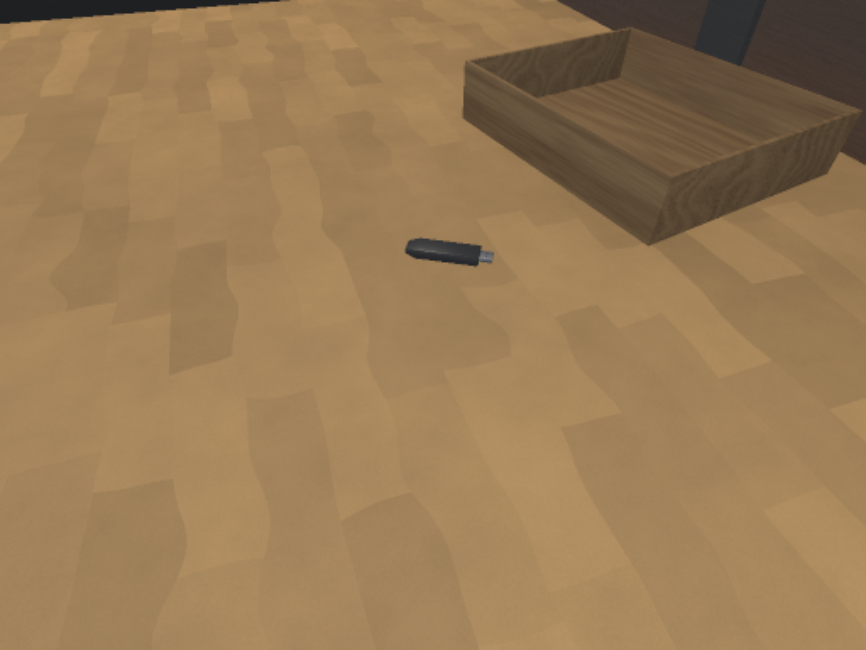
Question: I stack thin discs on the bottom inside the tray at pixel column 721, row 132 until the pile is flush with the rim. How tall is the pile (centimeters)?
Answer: 3.9 cm

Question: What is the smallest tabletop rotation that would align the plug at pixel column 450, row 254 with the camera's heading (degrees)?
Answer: 78 degrees

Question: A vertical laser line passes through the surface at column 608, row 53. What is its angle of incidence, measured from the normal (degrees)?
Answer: 90 degrees

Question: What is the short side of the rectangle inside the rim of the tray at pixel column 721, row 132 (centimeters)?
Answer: 15.7 cm

